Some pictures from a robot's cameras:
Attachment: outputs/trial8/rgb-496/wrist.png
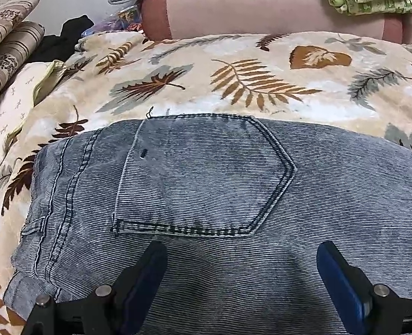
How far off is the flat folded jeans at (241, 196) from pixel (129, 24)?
67 cm.
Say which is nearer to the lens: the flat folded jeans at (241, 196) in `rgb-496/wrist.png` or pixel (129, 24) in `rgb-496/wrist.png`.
The flat folded jeans at (241, 196) in `rgb-496/wrist.png`.
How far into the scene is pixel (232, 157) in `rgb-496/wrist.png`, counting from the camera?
17 cm.
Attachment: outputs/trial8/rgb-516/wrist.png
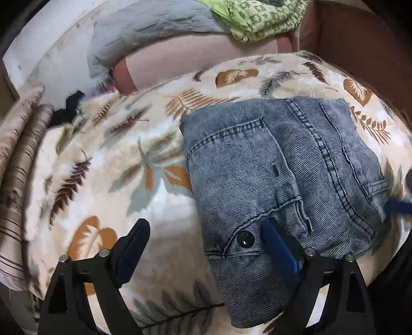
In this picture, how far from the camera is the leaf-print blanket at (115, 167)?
25 cm.
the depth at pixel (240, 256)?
11 cm.
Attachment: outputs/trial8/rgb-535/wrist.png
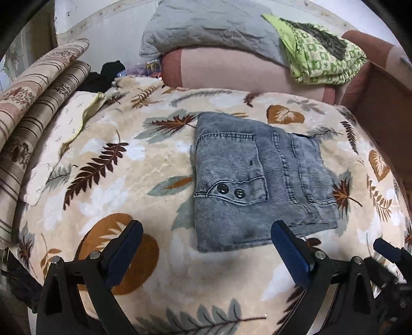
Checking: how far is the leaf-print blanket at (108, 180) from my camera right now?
25 cm.
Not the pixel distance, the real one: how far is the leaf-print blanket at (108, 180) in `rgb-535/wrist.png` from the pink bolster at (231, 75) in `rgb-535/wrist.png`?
56 cm.
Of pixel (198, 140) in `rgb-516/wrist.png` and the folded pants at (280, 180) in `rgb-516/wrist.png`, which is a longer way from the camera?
Pixel (198, 140) in `rgb-516/wrist.png`.
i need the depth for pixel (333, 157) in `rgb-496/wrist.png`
16 cm.
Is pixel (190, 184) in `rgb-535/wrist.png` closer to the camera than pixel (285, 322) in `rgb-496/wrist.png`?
Nope.
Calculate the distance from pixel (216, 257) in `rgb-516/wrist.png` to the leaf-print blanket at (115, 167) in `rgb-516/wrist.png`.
23 cm.
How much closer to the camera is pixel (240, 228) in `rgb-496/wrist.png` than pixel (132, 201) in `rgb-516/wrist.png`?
5 cm.
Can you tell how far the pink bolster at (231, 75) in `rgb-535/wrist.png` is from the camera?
52 cm.
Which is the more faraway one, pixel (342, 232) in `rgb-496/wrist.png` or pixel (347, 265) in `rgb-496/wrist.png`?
Pixel (342, 232) in `rgb-496/wrist.png`.
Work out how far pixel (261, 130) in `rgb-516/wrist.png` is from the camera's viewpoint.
15 cm.
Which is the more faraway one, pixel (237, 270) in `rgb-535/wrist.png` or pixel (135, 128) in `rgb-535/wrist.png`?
Pixel (135, 128) in `rgb-535/wrist.png`.
